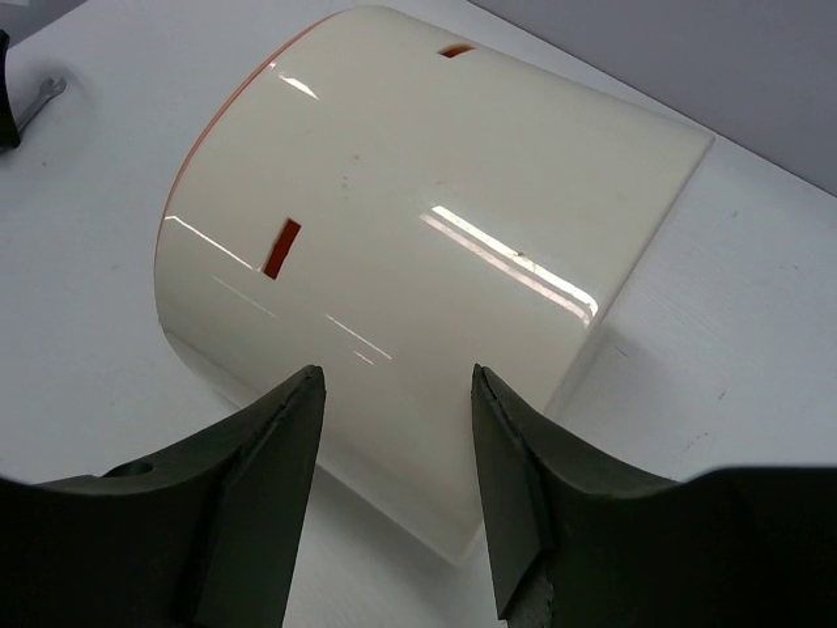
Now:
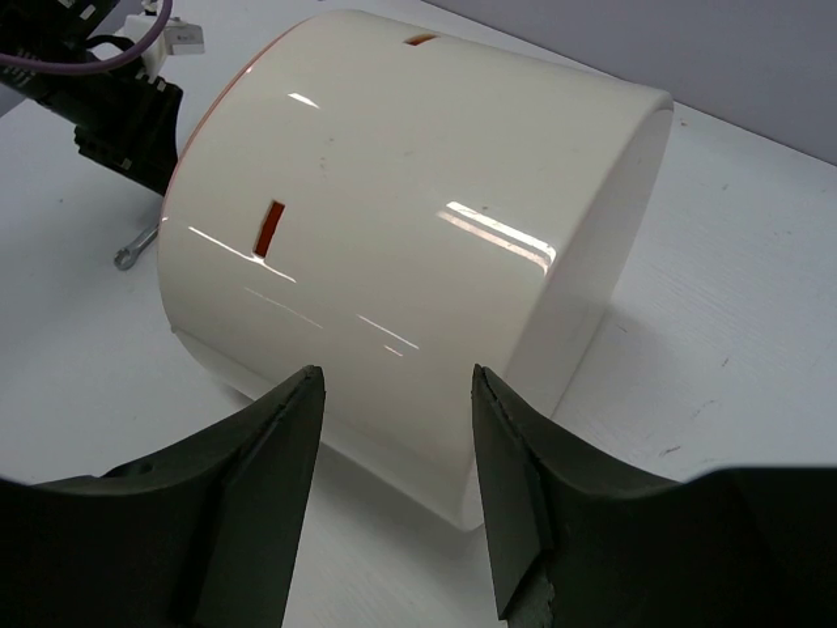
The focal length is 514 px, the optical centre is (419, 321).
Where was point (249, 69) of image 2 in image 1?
[271, 64]
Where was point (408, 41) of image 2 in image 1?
[443, 51]
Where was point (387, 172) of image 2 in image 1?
[418, 199]
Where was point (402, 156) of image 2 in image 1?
[434, 183]
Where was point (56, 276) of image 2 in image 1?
[32, 248]
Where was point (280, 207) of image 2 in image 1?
[295, 227]
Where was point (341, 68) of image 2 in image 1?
[371, 76]
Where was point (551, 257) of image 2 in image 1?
[592, 310]
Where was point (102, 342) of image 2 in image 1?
[79, 323]
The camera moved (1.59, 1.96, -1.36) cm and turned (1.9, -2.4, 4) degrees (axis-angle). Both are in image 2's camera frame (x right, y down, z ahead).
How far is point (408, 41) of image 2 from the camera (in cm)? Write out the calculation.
Same point in image 1: (443, 51)
Lens distortion: small
Corrected for the turn = (443, 51) rotated by (-1.9, 2.4, -4) degrees = (446, 70)
Shift in x = 446 - 408 = 38 px
Pixels from centre = 446 - 419 = 27 px
Depth = (focal length * move right - pixels from centre * move ahead) / shift = (514 * 1.59 - 27 * (-1.36)) / 38 = (817.26 - (-36.72)) / 38 = 853.98 / 38 = 22.5 cm
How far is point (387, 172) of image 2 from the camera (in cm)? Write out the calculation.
Same point in image 1: (418, 199)
Lens distortion: small
Corrected for the turn = (418, 199) rotated by (-1.9, 2.4, -4) degrees = (432, 216)
Shift in x = 432 - 387 = 45 px
Pixels from centre = 432 - 419 = 13 px
Depth = (focal length * move right - pixels from centre * move ahead) / shift = (514 * 1.59 - 13 * (-1.36)) / 45 = (817.26 - (-17.68)) / 45 = 834.94 / 45 = 18.6 cm
